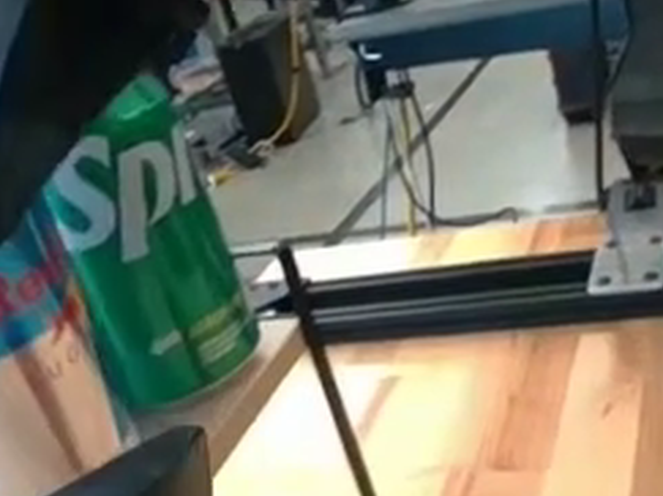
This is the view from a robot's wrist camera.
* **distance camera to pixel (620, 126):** 19.9 inches
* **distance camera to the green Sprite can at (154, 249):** 12.0 inches
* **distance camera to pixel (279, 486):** 20.4 inches
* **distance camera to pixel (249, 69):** 177.4 inches
